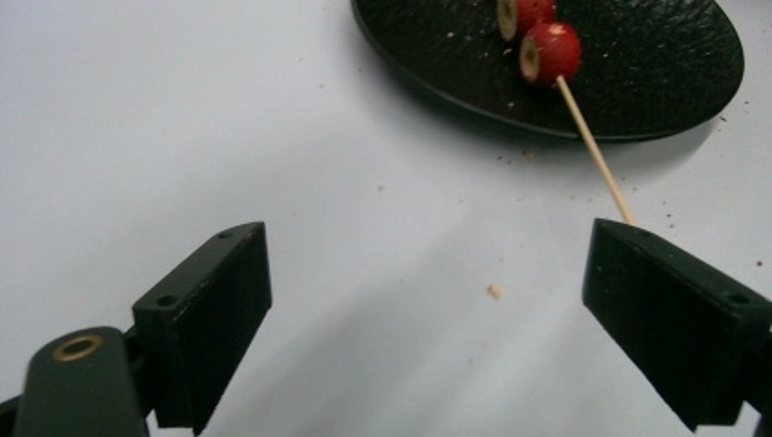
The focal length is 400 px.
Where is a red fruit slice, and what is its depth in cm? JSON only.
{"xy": [550, 48], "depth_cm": 17.6}
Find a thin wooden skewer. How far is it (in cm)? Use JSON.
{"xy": [578, 115], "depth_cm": 16.5}
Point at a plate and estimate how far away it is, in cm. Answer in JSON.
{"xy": [658, 79], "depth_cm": 19.9}
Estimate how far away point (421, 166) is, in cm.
17.6
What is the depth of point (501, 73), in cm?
19.7
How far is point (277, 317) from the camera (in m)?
0.14
